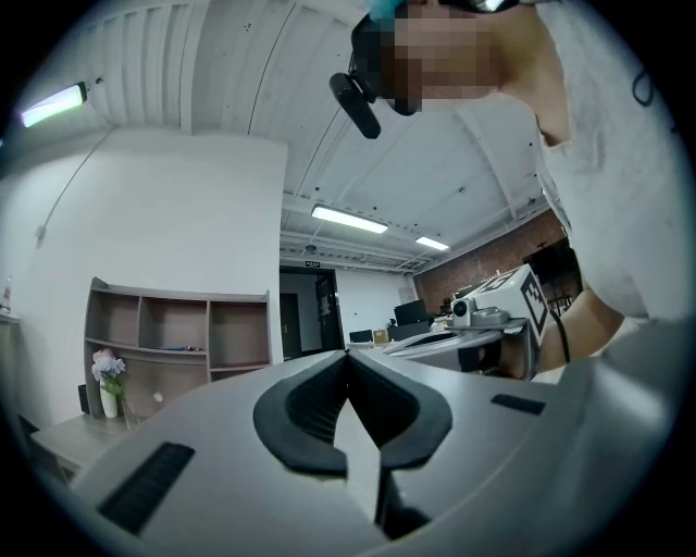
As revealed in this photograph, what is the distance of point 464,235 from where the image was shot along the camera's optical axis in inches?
138.21

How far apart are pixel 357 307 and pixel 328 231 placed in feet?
6.441

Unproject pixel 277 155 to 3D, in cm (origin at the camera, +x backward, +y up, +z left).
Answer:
(-117.5, 106.9, 61.0)

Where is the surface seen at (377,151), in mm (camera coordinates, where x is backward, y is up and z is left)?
(-1527, 1376, -328)

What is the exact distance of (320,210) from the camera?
175.1cm

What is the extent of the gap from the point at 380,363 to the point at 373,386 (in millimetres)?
13

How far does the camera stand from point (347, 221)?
2012 millimetres

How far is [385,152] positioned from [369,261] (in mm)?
2782

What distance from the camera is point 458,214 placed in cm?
272.0

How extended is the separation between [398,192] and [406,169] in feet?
1.267

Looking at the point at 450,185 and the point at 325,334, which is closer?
the point at 450,185

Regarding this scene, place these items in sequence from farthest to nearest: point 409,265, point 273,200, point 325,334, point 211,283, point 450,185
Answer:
point 409,265 > point 325,334 > point 450,185 > point 273,200 > point 211,283

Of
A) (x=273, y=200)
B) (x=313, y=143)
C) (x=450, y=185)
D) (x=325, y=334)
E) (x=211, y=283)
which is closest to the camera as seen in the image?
(x=211, y=283)

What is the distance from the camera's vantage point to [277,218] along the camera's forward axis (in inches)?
38.73

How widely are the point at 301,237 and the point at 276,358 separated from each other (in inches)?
88.61

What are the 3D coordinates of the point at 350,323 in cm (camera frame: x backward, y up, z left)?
(-365.0, -105.7, -6.4)

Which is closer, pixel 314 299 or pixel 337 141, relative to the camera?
pixel 337 141

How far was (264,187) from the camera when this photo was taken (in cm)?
100.1

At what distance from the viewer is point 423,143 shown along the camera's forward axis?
4.659 ft

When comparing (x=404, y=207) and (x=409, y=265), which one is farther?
(x=409, y=265)

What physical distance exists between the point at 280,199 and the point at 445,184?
7.471 feet

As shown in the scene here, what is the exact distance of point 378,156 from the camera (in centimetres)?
157.7

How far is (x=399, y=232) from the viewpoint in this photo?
2967 millimetres
